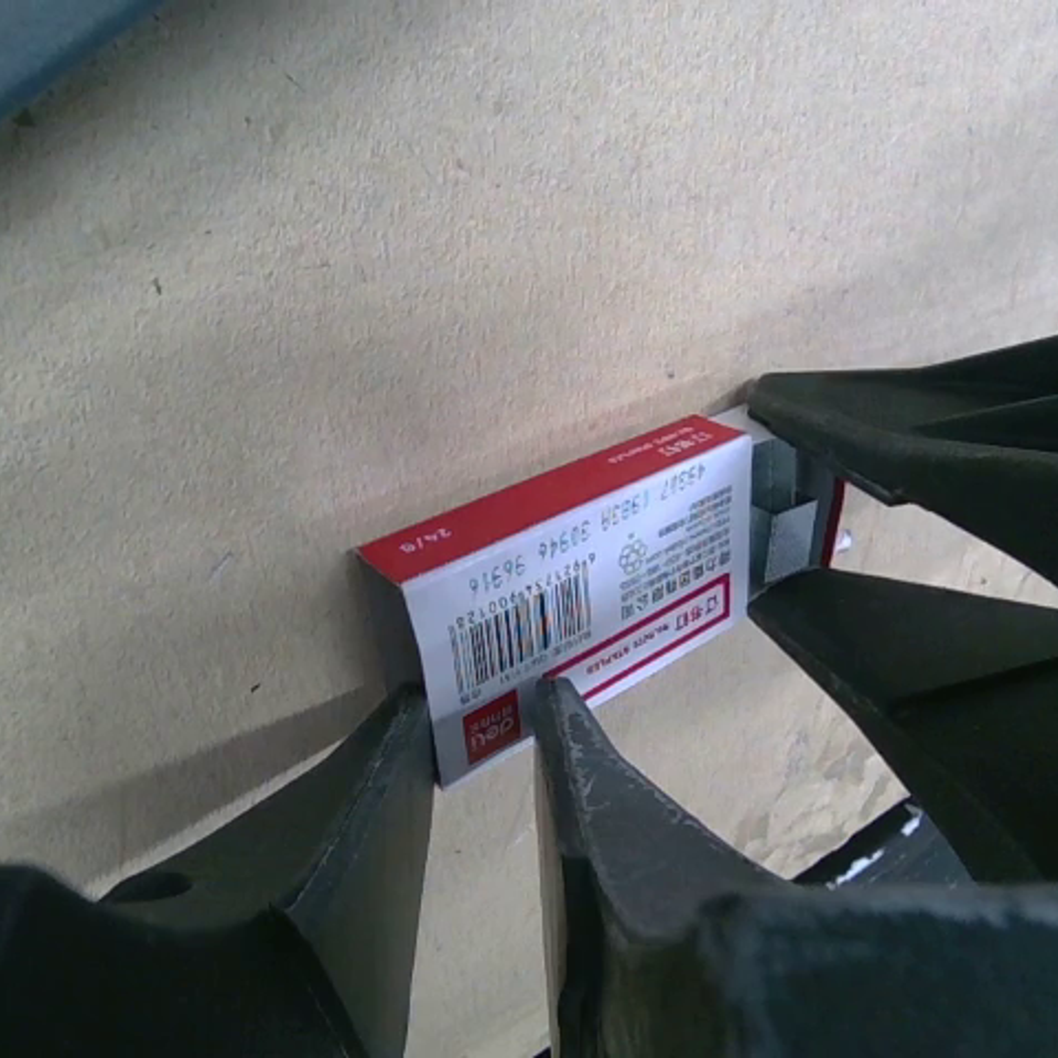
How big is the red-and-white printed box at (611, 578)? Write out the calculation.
True size ≈ 6.7 cm
Edges: (388, 672), (748, 522)
Apparent size = √((748 − 388)² + (672 − 522)²) = 390 px
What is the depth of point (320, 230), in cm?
12.2
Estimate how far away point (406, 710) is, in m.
0.13
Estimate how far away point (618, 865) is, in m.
0.08
